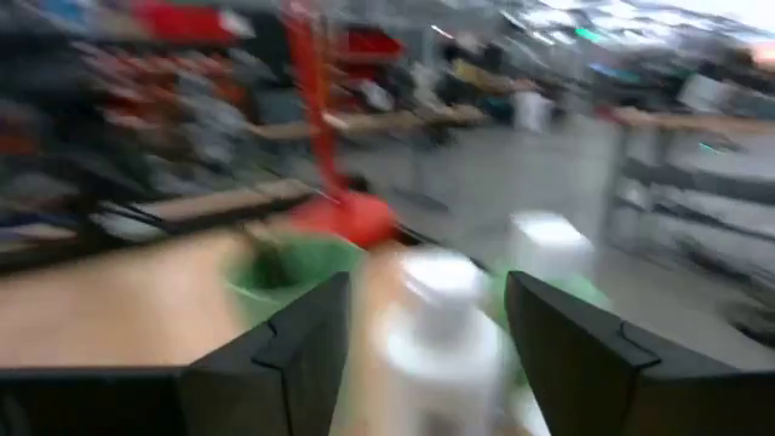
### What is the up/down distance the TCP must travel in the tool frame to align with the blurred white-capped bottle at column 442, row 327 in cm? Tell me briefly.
Estimate: 3.0 cm down.

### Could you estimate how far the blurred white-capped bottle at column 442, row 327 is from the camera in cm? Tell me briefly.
I'd say 14.1 cm.

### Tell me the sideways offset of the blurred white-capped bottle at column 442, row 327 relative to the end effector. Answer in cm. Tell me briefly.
That's 0.9 cm right.

